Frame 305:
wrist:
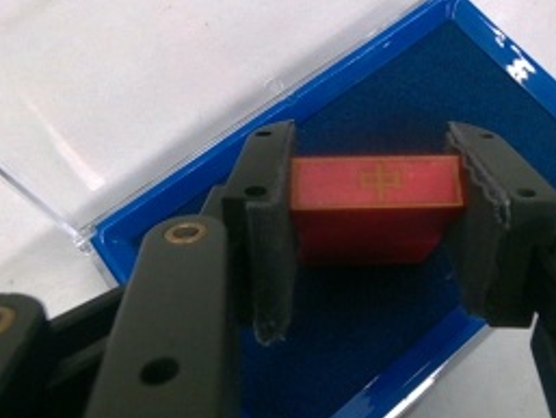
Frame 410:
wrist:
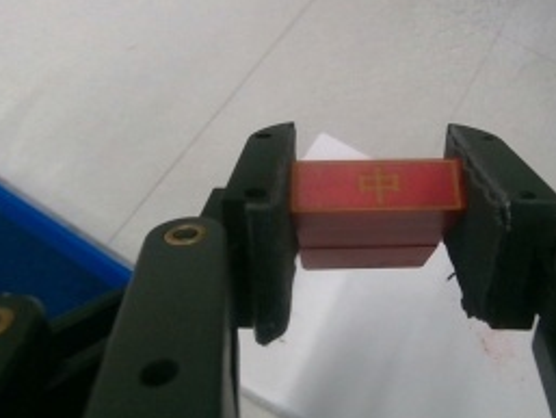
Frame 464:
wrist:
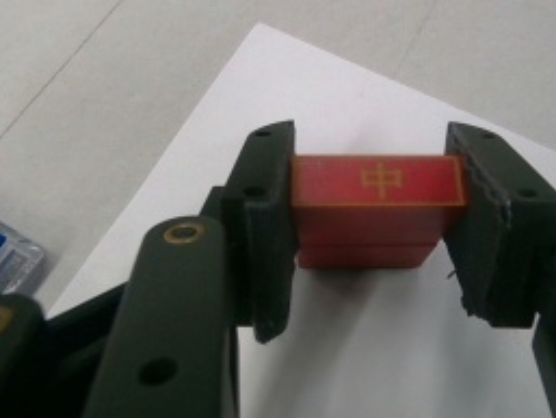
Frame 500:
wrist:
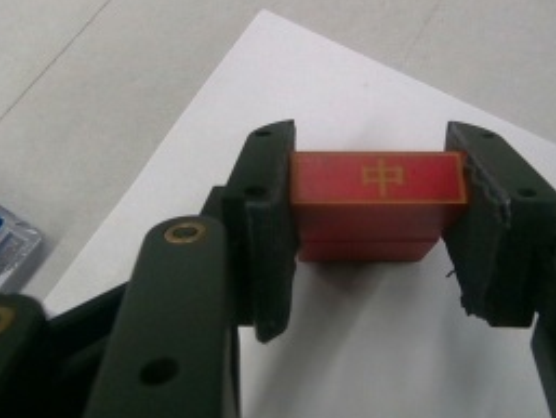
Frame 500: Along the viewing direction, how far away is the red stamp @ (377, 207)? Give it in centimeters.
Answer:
9.1 cm
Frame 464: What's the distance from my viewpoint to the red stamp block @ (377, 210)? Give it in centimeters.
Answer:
9.2 cm
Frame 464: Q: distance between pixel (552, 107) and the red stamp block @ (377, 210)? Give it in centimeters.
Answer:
8.5 cm
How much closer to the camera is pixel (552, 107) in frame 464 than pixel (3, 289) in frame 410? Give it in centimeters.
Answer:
3.1 cm
